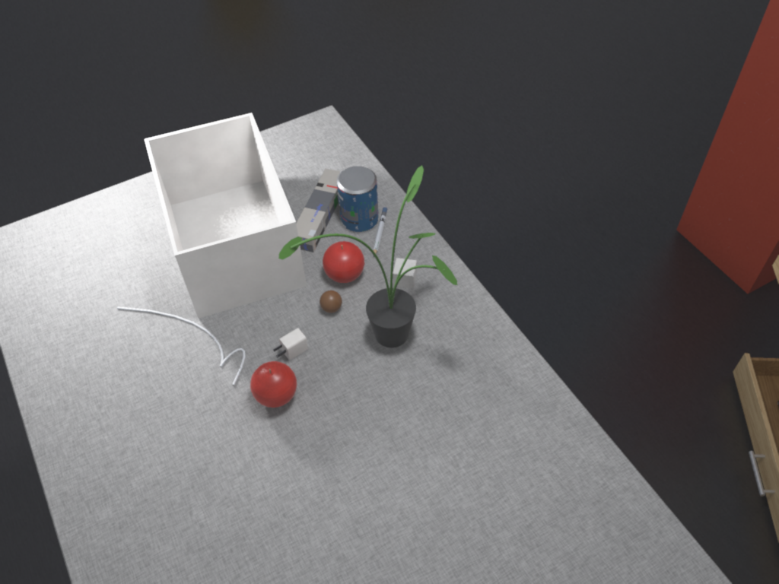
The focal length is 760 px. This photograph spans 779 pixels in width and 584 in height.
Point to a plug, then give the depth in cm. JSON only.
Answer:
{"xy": [292, 344], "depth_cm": 125.1}

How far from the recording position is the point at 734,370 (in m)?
2.050

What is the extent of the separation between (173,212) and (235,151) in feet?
0.575

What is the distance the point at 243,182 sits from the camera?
1.528 metres

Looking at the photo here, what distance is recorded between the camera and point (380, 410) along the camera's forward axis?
1.214m

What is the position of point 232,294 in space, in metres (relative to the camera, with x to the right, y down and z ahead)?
(-0.274, 0.005, 1.320)

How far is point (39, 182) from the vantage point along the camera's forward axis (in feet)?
8.540

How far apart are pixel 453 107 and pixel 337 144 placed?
129.8 centimetres

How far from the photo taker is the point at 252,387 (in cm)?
118.9

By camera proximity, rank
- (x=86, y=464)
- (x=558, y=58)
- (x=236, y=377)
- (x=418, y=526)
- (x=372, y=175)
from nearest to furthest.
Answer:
(x=418, y=526) < (x=86, y=464) < (x=236, y=377) < (x=372, y=175) < (x=558, y=58)

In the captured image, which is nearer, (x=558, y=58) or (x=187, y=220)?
(x=187, y=220)

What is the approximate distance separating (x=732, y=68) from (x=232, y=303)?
2423 millimetres

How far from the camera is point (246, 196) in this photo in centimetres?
151.7

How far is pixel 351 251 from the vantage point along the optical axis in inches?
52.59

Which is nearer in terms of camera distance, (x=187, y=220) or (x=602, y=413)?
(x=187, y=220)

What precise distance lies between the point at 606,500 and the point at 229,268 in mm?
700

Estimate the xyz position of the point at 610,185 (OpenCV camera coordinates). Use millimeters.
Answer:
(741, -356, 2537)

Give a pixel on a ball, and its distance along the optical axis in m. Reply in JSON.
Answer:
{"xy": [330, 301], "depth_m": 1.307}

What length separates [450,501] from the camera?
111.8cm
